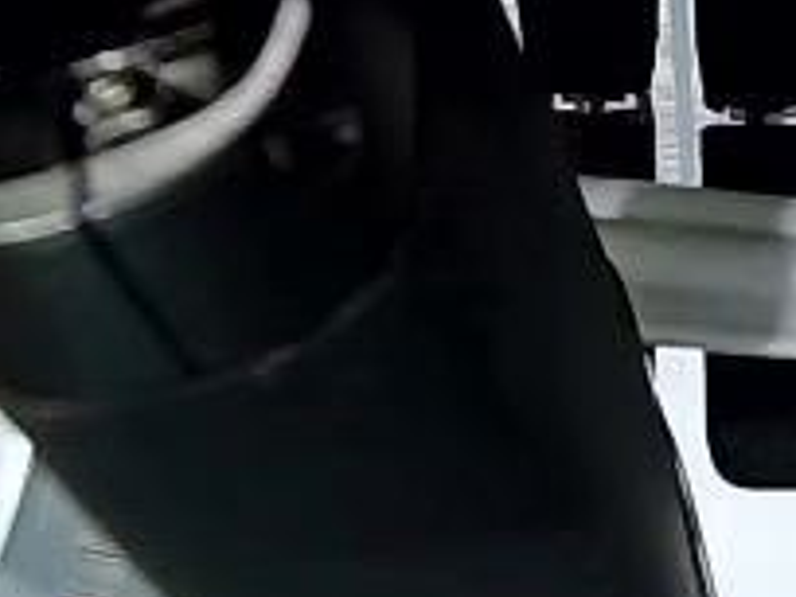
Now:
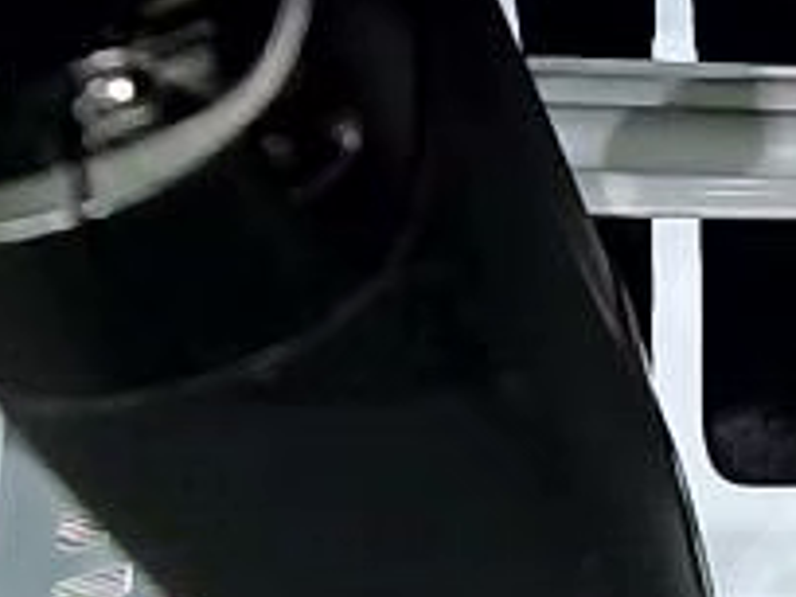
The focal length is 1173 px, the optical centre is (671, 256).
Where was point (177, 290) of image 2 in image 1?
on the gripper
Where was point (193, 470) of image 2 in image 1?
on the gripper
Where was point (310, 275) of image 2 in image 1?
on the gripper
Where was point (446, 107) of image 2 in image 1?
on the gripper
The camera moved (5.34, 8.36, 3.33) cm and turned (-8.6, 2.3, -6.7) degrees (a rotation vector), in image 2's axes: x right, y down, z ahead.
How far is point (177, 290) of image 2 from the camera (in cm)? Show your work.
In image 1: it moves with the camera, so can't triangulate
Depth by eye ~ 5.4 cm
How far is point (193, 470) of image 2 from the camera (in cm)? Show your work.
In image 1: it moves with the camera, so can't triangulate
Depth by eye ~ 6.3 cm
